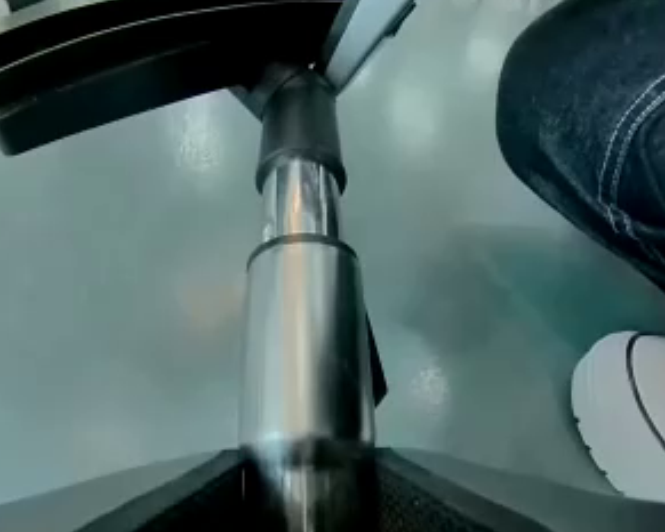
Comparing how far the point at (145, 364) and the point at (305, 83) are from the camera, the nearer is the point at (305, 83).
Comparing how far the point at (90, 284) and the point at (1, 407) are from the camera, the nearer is the point at (1, 407).
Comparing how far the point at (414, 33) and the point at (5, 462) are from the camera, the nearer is the point at (5, 462).
